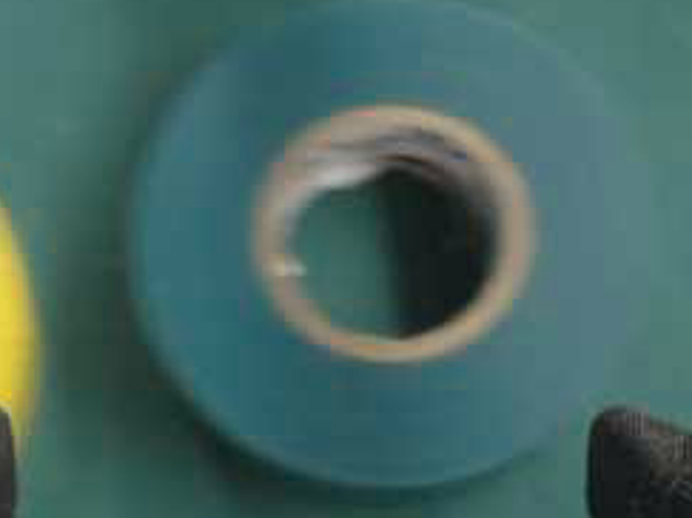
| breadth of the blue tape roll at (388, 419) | 0.070 m |
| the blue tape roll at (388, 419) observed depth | 0.240 m |
